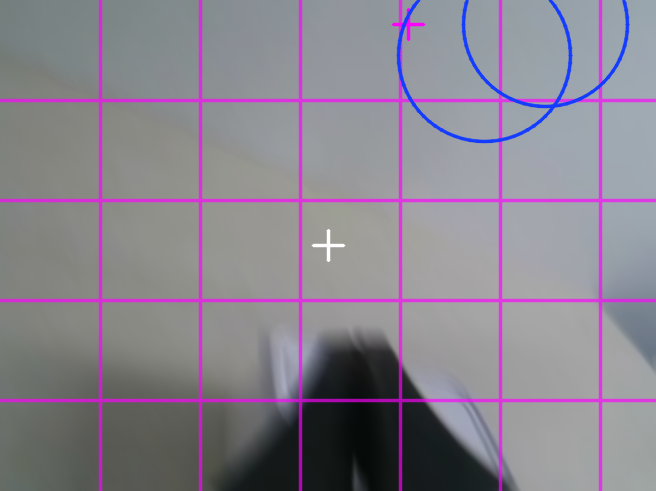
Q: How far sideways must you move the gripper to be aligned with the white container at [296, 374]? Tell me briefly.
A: Should be 34 mm to the left.
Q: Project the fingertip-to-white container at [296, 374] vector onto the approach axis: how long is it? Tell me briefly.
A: Roughly 198 mm.
